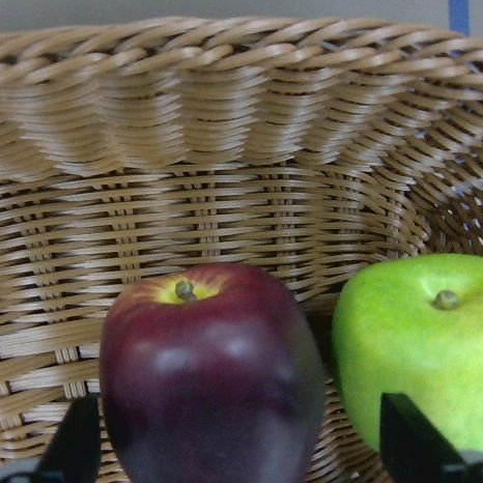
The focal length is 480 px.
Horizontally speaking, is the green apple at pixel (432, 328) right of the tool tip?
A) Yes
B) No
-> A
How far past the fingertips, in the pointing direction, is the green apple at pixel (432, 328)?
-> 0.6 centimeters
